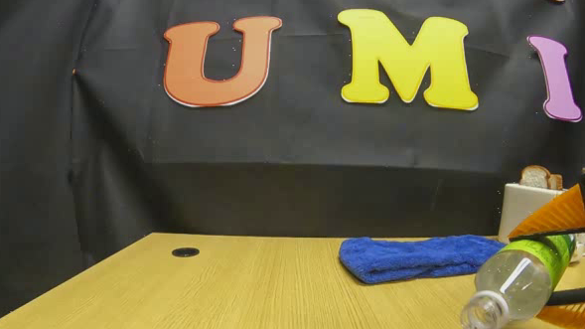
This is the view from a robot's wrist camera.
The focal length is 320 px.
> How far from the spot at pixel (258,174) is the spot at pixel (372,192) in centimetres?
24.7 centimetres.
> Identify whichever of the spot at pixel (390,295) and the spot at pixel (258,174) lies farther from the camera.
The spot at pixel (258,174).
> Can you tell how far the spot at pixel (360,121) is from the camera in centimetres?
67.2 centimetres.
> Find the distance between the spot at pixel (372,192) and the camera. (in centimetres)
66.0 centimetres.
